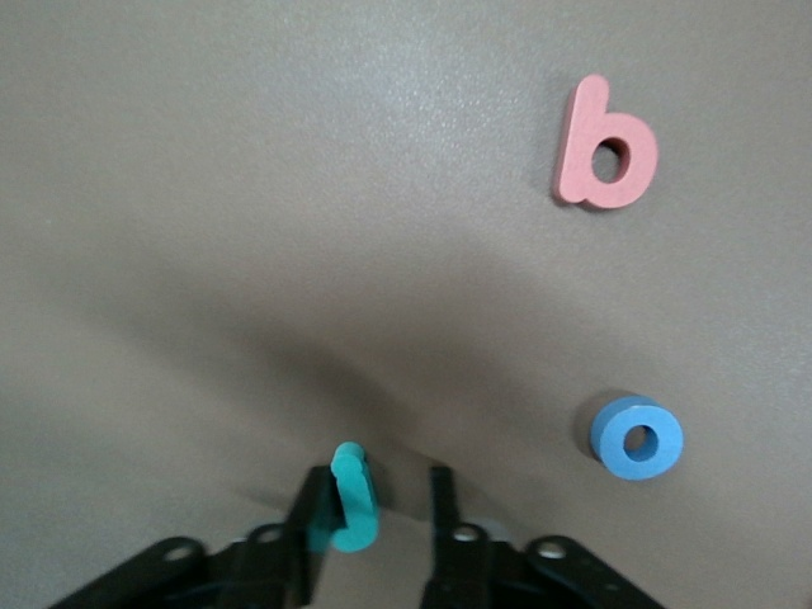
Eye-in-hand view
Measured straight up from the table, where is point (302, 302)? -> Around 0.0 centimeters
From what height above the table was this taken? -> Around 14.3 centimeters
